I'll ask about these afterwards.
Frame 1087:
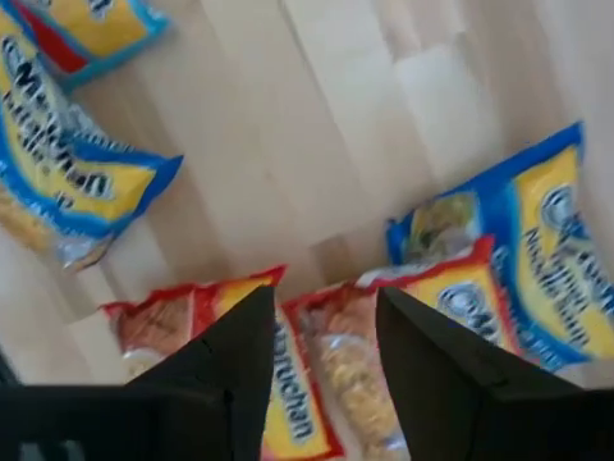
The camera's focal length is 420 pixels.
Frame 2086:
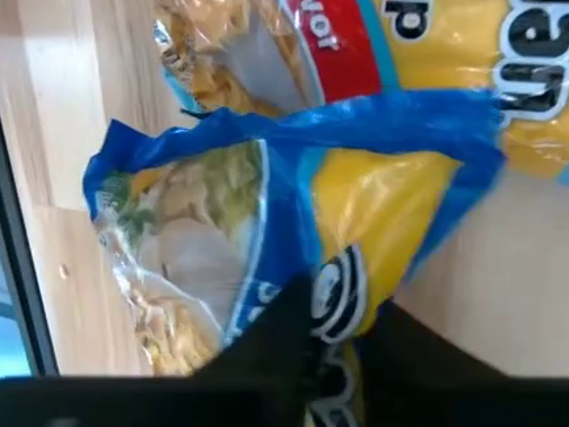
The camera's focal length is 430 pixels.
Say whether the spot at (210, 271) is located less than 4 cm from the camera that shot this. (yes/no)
No.
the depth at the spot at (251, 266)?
~8.9 cm.
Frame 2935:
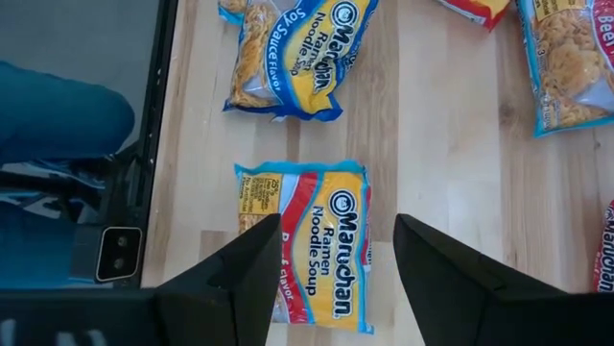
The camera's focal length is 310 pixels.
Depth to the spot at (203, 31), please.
~32.4 cm.
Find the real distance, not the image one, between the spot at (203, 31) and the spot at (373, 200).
~24.6 cm.
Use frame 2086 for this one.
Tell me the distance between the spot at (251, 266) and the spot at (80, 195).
~11.2 cm.
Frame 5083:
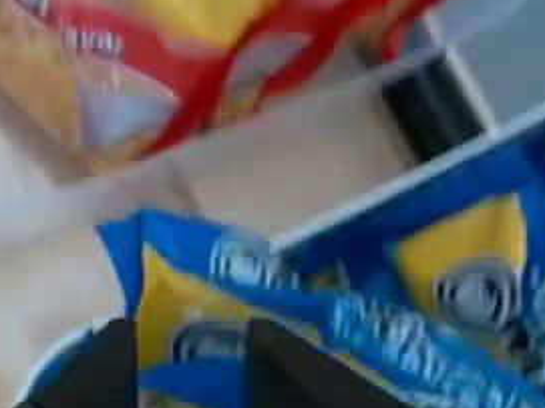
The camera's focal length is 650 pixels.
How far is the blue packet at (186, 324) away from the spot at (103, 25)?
~8.5 cm.
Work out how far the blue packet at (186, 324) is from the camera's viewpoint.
~13.1 cm.
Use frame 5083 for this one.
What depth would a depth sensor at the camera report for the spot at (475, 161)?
~18.5 cm.
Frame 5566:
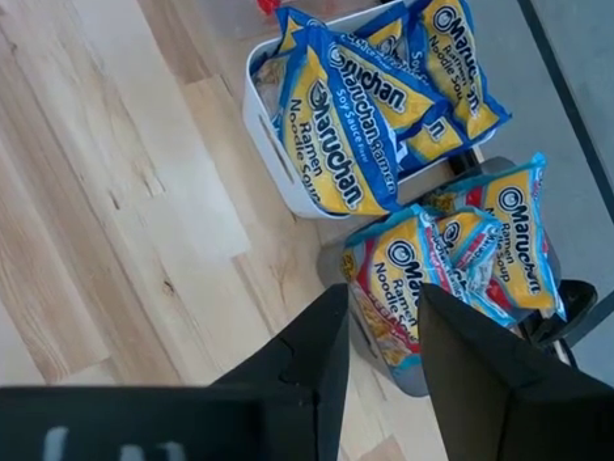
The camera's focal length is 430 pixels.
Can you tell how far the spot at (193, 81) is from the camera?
~36.8 cm.
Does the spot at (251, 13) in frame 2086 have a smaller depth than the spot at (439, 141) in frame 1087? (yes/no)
Yes.
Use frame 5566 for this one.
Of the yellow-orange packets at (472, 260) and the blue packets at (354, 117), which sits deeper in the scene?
The yellow-orange packets.
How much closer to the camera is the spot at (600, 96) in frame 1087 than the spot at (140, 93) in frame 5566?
11.4 cm.
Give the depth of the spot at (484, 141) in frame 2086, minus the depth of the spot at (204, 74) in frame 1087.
-15.6 cm.
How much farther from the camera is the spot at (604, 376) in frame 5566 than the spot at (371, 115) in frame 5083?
124.6 cm.
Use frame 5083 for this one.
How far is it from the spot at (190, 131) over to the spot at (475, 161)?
~7.8 cm.
